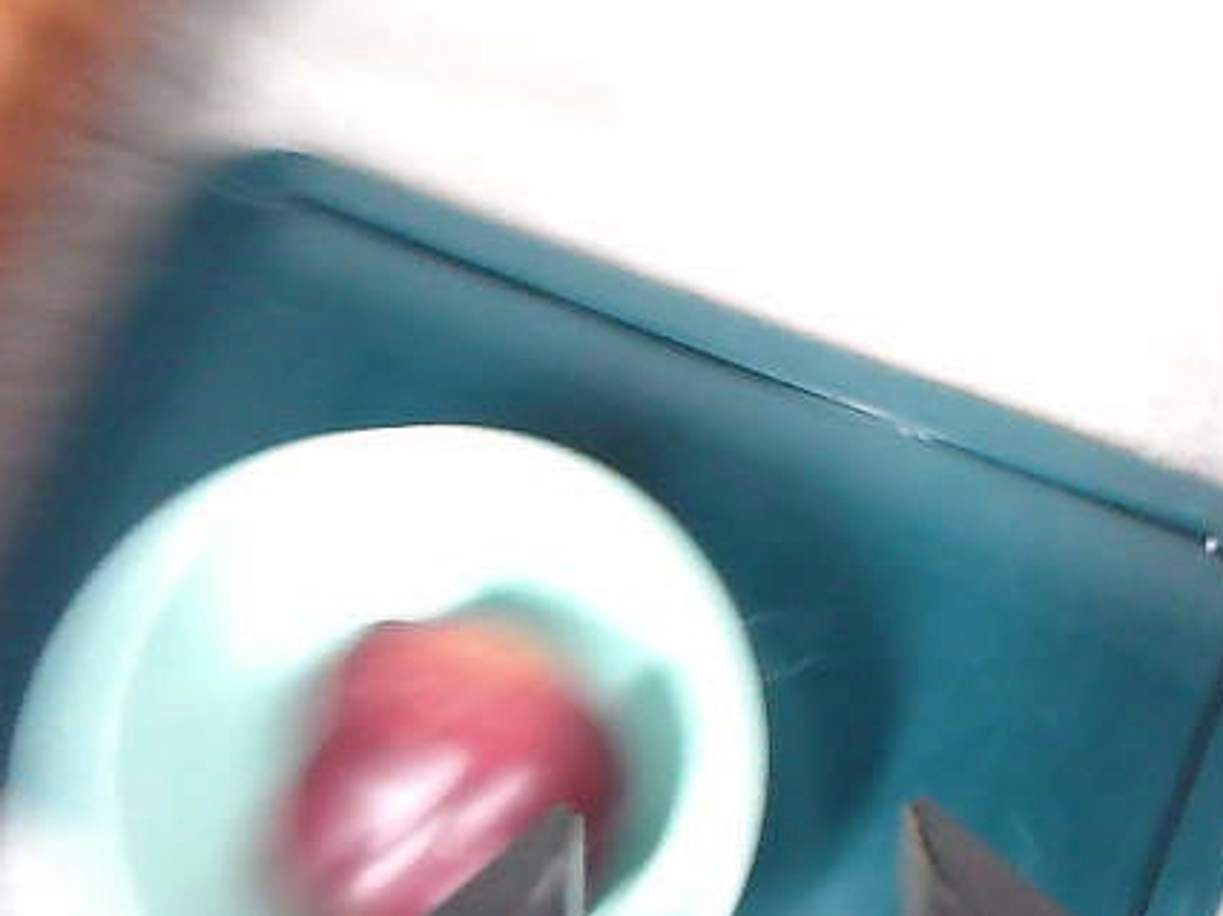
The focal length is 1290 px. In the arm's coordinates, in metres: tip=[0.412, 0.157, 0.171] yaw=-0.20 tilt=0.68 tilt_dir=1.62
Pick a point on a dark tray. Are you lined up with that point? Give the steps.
Dark tray: at (1014, 621)
Where the gripper would land if lowered vertically: (868, 886)
Gap right in the picture ≈ 0.030 m
Gap up in the picture ≈ 0.051 m
Picture right, in the arm's axes = (cos(yaw), sin(yaw)) = (cos(-0.20), sin(-0.20)) = (0.980, -0.199)
Picture up, in the arm's axes = (-sin(yaw), cos(yaw)) = (0.199, 0.980)
Move = gap right · picture right + gap up · picture up = 0.030 · (0.980, -0.199) + 0.051 · (0.199, 0.980) = (0.040, 0.044) m
Goal = tip + move = (0.412, 0.157) + (0.040, 0.044) = (0.452, 0.201) m
Length of the move = √(0.040² + 0.044²) = 0.059 m
Lined up (within 0.02 m)? 0.059 ≥ 0.02, so no
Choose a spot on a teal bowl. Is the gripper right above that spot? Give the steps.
Teal bowl: at (173, 687)
Where the gripper would land if lowered vertically: (868, 886)
Gap right in the picture ≈ -0.123 m
Gap up in the picture ≈ 0.033 m
Picture right, in the arm's axes = (cos(yaw), sin(yaw)) = (cos(-0.20), sin(-0.20)) = (0.980, -0.199)
Picture up, in the arm's axes = (-sin(yaw), cos(yaw)) = (0.199, 0.980)
Move = gap right · picture right + gap up · picture up = -0.123 · (0.980, -0.199) + 0.033 · (0.199, 0.980) = (-0.114, 0.057) m
Goal = tip + move = (0.412, 0.157) + (-0.114, 0.057) = (0.298, 0.214) m
Length of the move = √((-0.114)² + 0.057²) = 0.127 m
Lined up (within 0.02 m)? 0.127 ≥ 0.02, so no
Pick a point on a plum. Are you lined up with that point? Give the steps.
Plum: at (460, 730)
Where the gripper would land if lowered vertically: (868, 886)
Gap right in the picture ≈ -0.068 m
Gap up in the picture ≈ 0.025 m
Picture right, in the arm's axes = (cos(yaw), sin(yaw)) = (cos(-0.20), sin(-0.20)) = (0.980, -0.199)
Picture up, in the arm's axes = (-sin(yaw), cos(yaw)) = (0.199, 0.980)
Move = gap right · picture right + gap up · picture up = -0.068 · (0.980, -0.199) + 0.025 · (0.199, 0.980) = (-0.062, 0.038) m
Goal = tip + move = (0.412, 0.157) + (-0.062, 0.038) = (0.350, 0.195) m
Length of the move = √((-0.062)² + 0.038²) = 0.073 m
Lined up (within 0.02 m)? 0.073 ≥ 0.02, so no
